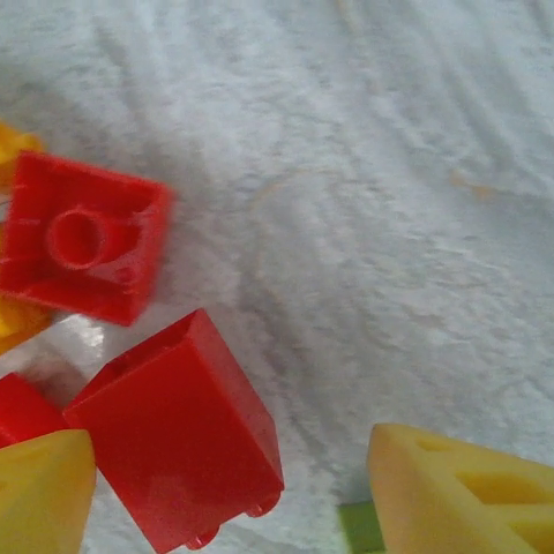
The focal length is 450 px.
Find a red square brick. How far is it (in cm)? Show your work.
Position in the image: (81, 237)
Edge pixels: (64, 309), (99, 168)
Size in the image = √((99 − 64)² + (309 − 168)²) = 145 px
True size ≈ 3.1 cm
Distance = focal length × true size / size in the image = 450 × 3.1 / 145 = 9.6 cm
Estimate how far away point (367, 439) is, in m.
0.124
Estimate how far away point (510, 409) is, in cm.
12.1
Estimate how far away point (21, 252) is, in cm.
9.8
